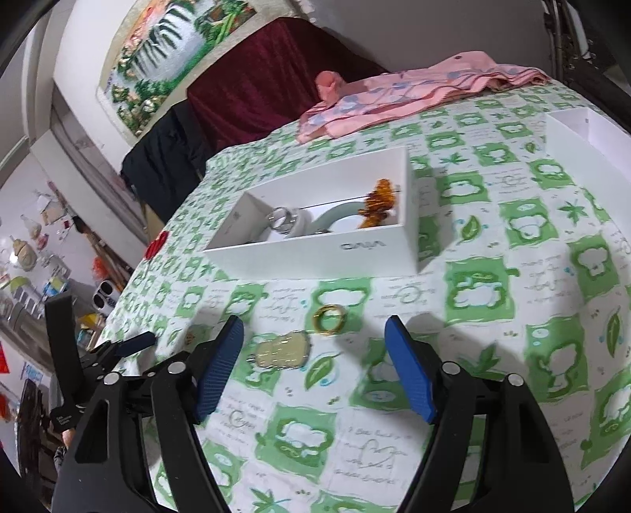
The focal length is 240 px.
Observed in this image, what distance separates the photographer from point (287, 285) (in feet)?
0.65

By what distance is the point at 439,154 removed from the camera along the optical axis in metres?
0.21

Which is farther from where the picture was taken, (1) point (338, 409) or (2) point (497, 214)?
(2) point (497, 214)

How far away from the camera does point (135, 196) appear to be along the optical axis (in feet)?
3.05

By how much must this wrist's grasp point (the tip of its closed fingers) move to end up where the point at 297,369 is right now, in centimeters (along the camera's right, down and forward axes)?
(-1.2, 3.4, 1.4)

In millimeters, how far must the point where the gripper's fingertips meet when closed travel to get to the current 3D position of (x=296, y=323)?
42

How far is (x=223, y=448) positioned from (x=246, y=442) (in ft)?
0.07

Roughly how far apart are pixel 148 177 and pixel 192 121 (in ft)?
1.10

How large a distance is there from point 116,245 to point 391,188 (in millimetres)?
2861

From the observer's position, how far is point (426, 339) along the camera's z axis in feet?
0.38

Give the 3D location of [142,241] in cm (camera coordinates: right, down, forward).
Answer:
(-195.1, -19.6, 226.6)

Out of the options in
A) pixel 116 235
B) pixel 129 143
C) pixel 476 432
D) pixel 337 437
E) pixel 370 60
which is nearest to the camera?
pixel 476 432

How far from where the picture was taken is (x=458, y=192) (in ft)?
0.55

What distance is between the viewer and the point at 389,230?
0.12m

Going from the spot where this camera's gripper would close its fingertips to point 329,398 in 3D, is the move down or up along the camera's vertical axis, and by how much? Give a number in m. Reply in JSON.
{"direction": "down", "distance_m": 0.042}

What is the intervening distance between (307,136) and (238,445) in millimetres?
439

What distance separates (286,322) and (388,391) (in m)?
0.09

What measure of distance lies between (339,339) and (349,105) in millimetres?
437

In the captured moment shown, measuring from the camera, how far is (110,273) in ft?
6.29

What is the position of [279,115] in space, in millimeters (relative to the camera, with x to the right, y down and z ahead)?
(-91, -382, 559)

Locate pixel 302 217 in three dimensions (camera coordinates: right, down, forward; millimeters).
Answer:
(-11, -41, 240)

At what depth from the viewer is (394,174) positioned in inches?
7.45

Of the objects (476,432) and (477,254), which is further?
(477,254)

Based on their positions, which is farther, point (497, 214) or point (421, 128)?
point (421, 128)

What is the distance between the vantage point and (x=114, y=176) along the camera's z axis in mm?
1714

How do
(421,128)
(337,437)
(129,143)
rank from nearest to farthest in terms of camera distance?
(337,437)
(421,128)
(129,143)

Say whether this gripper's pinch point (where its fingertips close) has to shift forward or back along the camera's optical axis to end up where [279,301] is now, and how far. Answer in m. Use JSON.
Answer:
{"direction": "forward", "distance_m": 0.060}
